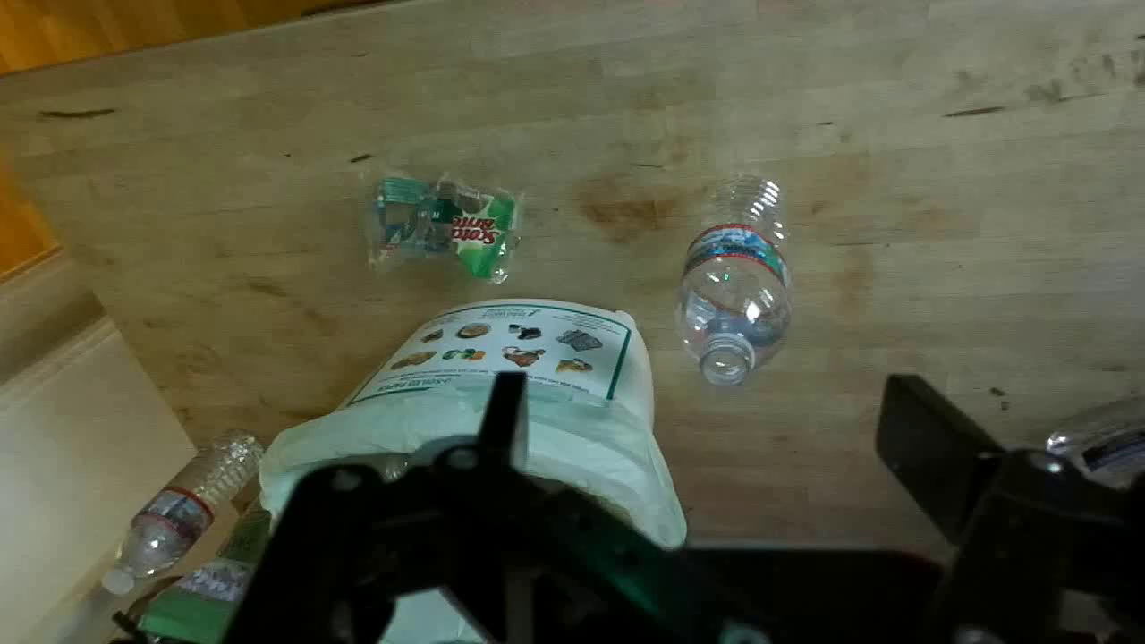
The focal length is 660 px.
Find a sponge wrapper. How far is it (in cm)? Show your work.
Location: (447, 224)
Opposite edges: (371, 216), (514, 237)
Apparent size = sqrt((514 - 371)**2 + (237 - 216)**2) = 145 px
Actual size ~ 12.2 cm
Distance = focal length * actual size / apparent size = 660 * 12.2 / 145 = 55.5 cm
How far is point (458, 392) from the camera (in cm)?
42.1
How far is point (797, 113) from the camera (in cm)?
43.7
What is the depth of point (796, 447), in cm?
59.9
